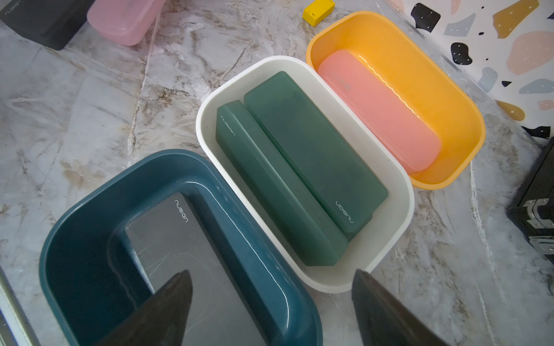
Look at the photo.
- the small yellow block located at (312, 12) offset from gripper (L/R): Right by 6.8 centimeters
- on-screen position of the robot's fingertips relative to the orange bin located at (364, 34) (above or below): Below
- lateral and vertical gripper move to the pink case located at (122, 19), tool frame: Left by 22.5 centimeters / up by 14.7 centimeters
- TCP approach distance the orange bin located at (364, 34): 30.7 centimeters
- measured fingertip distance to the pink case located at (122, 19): 39.2 centimeters
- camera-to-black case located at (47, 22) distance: 26.6 centimeters
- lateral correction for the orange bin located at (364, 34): Right
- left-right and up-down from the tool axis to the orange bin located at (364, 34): Right by 14.4 centimeters / up by 13.3 centimeters
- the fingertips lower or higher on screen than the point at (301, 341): Higher
